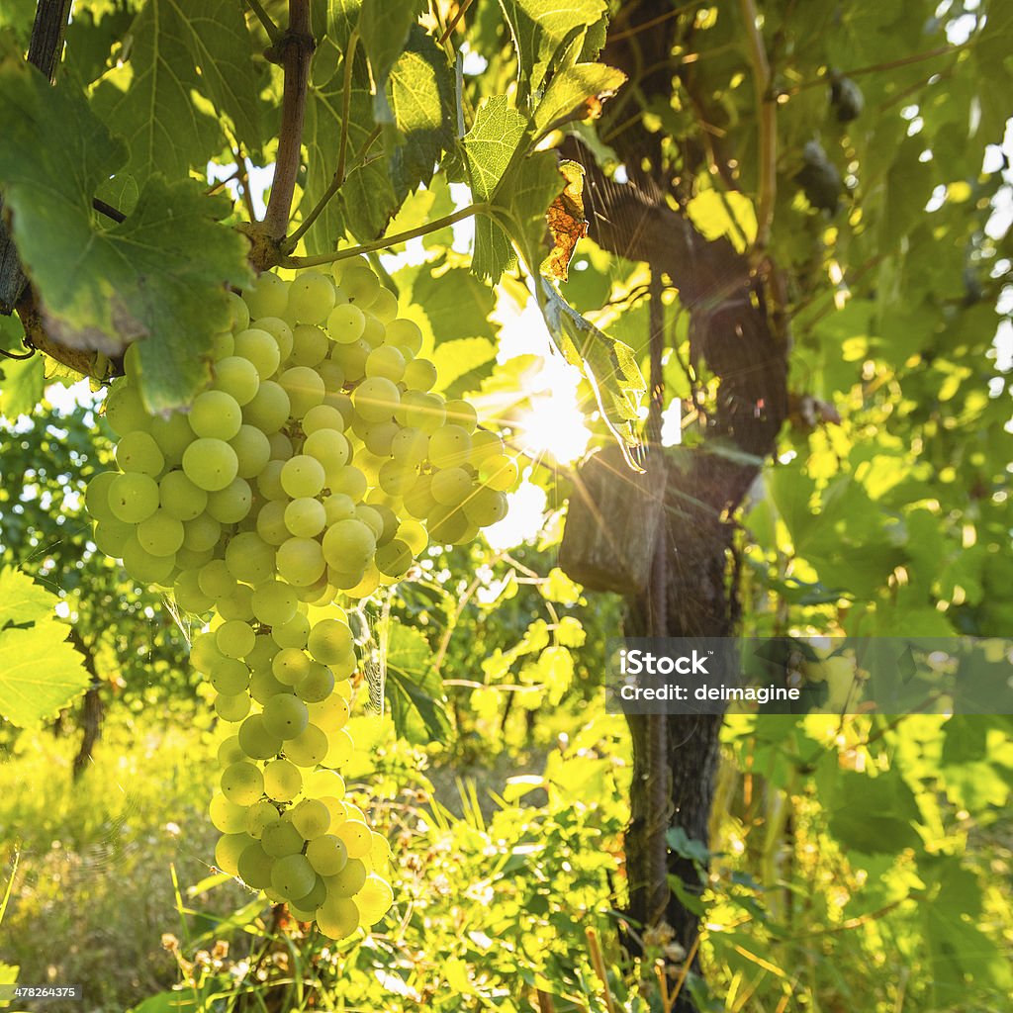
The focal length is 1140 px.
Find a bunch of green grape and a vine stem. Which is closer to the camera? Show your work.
Bunch of green grape: pixel (289, 548), depth ~ 35.4 cm
Vine stem: pixel (384, 240), depth ~ 40.7 cm
Compare the depths: 35.4 < 40.7
Answer: bunch of green grape
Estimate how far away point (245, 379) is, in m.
0.35
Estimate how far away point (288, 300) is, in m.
0.38
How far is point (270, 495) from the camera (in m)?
0.37
